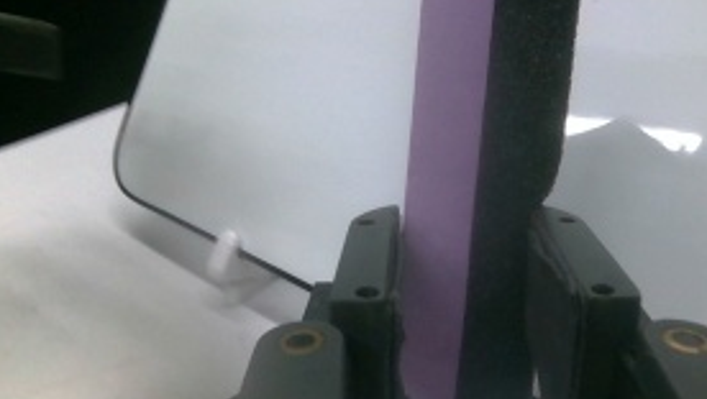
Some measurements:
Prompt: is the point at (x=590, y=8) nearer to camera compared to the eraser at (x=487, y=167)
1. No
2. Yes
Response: 1

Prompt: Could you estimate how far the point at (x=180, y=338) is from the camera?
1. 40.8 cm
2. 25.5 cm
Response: 2

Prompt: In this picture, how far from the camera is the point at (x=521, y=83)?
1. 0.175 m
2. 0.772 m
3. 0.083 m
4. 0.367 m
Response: 3

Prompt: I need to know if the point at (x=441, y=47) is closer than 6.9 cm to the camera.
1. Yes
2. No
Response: 2

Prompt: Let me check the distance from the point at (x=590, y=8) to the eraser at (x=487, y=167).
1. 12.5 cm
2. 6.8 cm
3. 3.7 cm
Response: 1

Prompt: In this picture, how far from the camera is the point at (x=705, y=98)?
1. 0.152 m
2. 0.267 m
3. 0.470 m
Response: 1

